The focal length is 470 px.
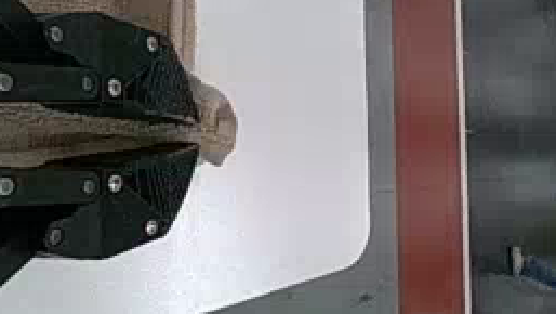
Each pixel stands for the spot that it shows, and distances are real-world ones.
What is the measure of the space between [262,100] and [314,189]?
9.2 cm

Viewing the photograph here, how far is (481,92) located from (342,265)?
3.034m

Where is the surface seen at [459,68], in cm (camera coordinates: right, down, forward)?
(114.0, -55.7, 279.1)

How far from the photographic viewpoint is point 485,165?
3.084 m

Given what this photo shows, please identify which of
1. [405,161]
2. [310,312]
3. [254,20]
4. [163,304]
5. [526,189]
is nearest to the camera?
[163,304]

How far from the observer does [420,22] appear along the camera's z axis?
2399 mm

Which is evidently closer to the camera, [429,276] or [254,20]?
[254,20]

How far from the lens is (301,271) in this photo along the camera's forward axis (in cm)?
38.5

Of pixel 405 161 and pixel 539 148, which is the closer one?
pixel 405 161

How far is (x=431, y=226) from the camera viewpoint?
2.417 meters

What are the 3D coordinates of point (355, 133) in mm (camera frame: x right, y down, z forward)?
(77, -23, 454)

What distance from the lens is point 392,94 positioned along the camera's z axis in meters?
2.142

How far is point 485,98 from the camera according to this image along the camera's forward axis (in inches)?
123.33

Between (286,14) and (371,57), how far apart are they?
5.552ft

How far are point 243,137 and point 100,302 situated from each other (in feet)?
0.452

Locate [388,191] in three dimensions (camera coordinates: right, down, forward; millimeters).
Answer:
(499, 156, 2077)

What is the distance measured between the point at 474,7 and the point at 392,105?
57.12 inches

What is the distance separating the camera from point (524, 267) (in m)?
3.721

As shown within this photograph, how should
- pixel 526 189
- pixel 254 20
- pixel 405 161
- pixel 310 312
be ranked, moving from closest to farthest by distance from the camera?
pixel 254 20, pixel 310 312, pixel 405 161, pixel 526 189

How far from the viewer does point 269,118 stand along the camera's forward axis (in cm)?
36.7

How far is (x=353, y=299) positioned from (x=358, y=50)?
1.537 m

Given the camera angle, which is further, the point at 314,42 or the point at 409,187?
the point at 409,187

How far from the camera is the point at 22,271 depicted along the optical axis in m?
0.243
